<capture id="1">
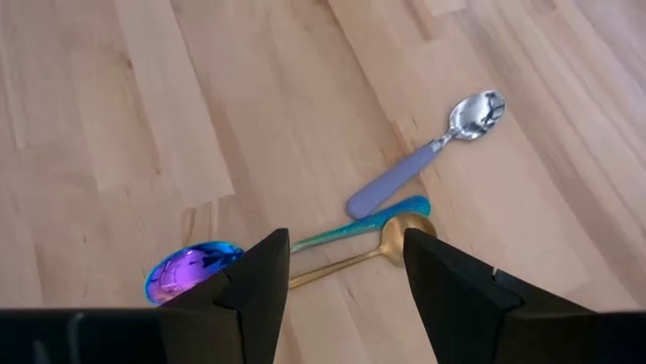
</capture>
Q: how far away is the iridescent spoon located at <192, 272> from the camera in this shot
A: roughly 20.0 centimeters
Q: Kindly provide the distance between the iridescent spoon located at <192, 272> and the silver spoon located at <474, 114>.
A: roughly 24.2 centimeters
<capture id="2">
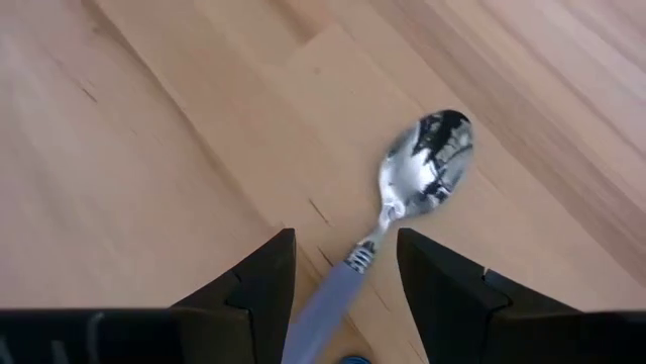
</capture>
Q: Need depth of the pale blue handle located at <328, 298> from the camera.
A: roughly 13.5 centimeters
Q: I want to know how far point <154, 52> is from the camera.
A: roughly 16.8 centimeters
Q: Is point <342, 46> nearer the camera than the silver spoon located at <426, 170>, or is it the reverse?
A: the silver spoon located at <426, 170>
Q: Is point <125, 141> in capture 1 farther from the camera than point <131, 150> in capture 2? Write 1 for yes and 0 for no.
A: 1
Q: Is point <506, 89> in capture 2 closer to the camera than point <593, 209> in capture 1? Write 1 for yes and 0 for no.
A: 1
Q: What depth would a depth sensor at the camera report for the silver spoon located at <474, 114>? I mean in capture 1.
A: roughly 26.8 centimeters
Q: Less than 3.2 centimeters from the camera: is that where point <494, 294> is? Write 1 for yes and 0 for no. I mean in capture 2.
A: 0
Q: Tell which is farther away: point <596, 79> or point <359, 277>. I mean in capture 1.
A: point <596, 79>
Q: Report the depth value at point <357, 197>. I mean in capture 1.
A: roughly 25.0 centimeters
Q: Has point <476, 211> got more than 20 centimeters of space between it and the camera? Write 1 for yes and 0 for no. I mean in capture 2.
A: 0
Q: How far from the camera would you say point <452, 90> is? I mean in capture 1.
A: roughly 29.3 centimeters
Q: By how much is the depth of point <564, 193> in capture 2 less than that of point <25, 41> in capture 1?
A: 11.2 centimeters
